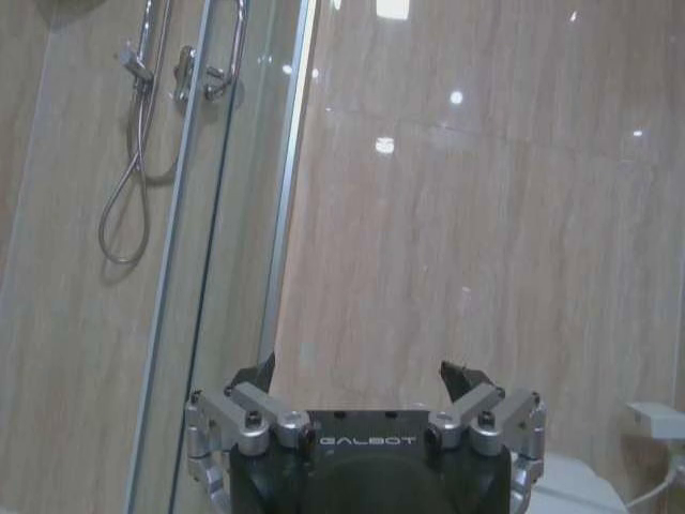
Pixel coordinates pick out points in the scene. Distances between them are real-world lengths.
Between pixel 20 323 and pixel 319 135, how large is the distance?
0.986m

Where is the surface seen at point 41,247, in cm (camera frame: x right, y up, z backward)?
(-92.1, 2.8, -106.7)

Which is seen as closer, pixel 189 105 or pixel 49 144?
pixel 189 105

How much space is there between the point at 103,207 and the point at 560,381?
4.469 feet

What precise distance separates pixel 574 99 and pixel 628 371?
572 mm

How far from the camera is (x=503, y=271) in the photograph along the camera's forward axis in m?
0.948

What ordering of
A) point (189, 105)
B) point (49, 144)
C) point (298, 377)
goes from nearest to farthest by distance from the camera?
point (189, 105)
point (298, 377)
point (49, 144)

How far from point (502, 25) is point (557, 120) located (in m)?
0.262

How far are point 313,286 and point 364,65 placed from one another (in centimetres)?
51.6

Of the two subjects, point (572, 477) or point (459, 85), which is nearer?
point (572, 477)

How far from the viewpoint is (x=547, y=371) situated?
0.911 m

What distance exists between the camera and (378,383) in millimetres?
916

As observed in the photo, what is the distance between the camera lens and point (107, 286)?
1.033 metres

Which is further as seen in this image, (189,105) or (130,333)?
(130,333)

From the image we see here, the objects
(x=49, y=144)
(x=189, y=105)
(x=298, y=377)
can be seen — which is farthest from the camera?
(x=49, y=144)

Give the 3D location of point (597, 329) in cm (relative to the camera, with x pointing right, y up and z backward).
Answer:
(67.8, -13.8, -91.2)

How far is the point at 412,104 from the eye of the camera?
3.329 ft

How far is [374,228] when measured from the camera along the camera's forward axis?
38.43 inches

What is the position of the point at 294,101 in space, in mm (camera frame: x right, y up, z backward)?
(-138, 344, -1007)

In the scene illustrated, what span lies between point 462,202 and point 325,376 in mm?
521

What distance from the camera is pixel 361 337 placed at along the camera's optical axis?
93.4 cm

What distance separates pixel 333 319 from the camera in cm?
94.4

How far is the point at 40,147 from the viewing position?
110.5 cm
